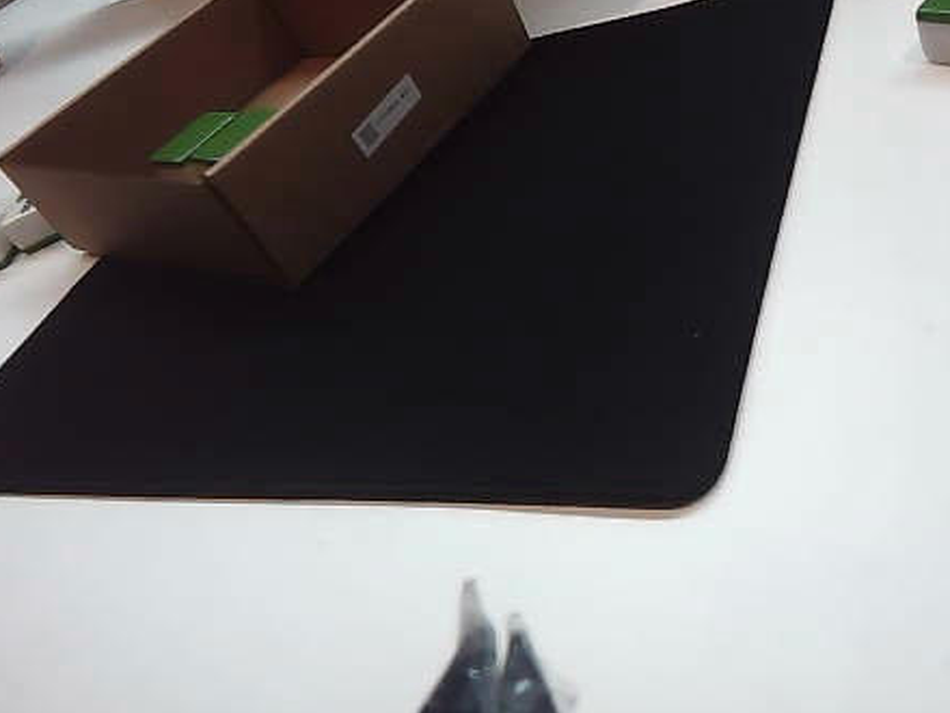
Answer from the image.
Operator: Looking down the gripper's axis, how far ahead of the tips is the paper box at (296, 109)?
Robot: 0.307m
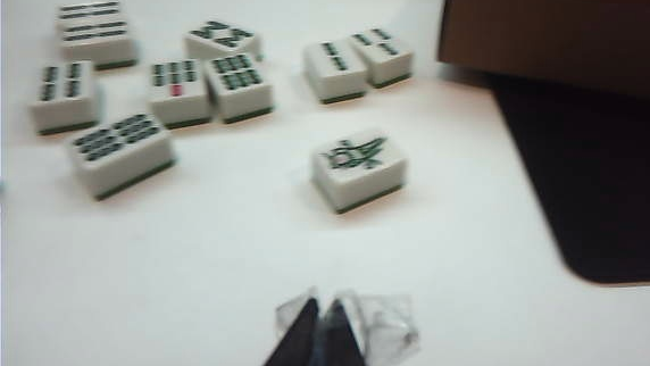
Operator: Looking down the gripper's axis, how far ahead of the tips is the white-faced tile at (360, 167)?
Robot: 0.155m
